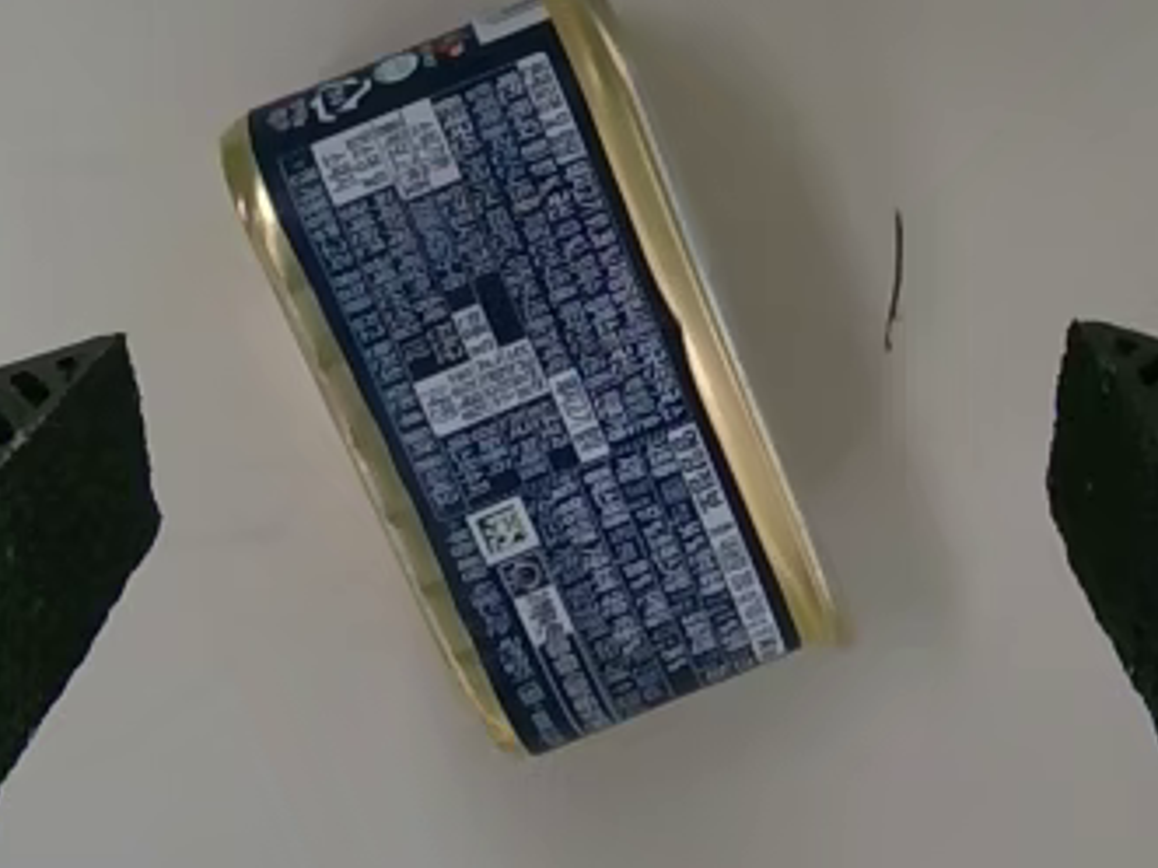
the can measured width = 4.8 cm
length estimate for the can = 8.9 cm
